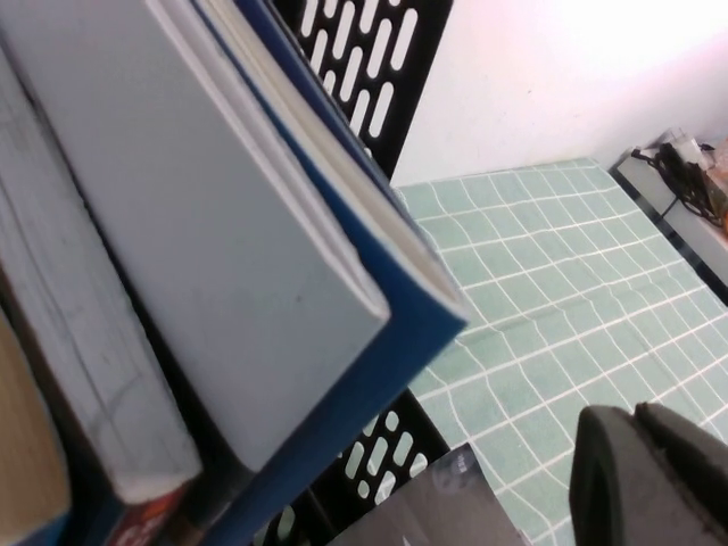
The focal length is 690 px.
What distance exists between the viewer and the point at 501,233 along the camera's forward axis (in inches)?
30.45

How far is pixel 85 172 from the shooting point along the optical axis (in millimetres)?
134

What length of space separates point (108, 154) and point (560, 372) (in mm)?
564

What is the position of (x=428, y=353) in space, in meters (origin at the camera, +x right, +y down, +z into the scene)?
(0.009, 0.011, 0.100)

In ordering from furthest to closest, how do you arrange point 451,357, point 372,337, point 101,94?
point 451,357 → point 101,94 → point 372,337

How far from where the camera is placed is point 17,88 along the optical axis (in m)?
0.145

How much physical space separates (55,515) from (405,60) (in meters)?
0.263

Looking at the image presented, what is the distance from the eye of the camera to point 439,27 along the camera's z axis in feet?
1.012

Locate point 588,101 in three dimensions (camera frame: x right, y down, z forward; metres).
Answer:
(0.281, -0.224, 0.879)

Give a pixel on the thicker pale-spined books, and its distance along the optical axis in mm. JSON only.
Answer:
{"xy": [81, 341], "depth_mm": 117}

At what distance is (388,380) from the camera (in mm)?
103

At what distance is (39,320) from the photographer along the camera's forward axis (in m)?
0.116

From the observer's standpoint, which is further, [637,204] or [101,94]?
[637,204]

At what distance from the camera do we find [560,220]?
86.1 cm

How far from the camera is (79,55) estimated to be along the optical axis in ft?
0.421

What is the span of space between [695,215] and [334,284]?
109.5 centimetres

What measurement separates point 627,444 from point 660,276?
83.3cm
